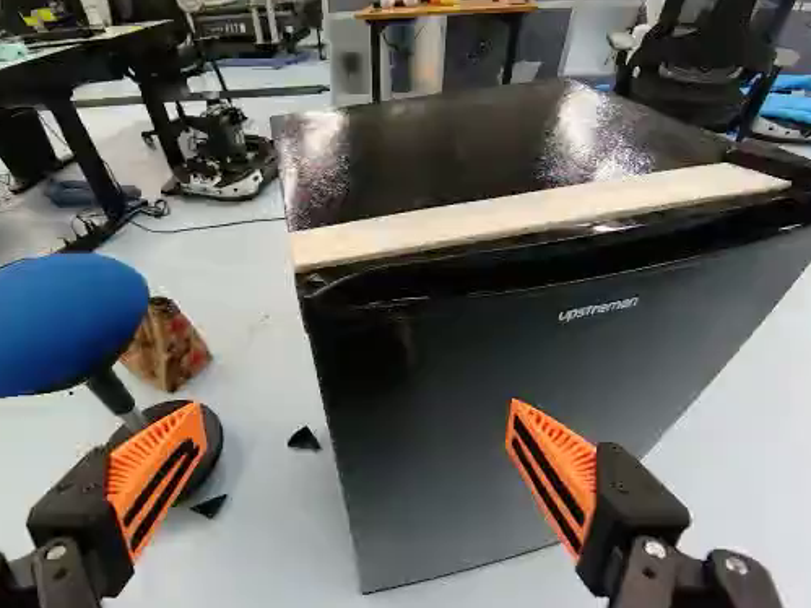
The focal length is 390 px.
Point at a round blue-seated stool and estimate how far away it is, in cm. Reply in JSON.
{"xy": [46, 324], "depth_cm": 55.1}
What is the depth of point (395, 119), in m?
0.476
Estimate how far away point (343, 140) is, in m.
0.436
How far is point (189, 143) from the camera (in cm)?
237.0
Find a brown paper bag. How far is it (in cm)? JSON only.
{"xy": [168, 353], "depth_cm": 110.7}
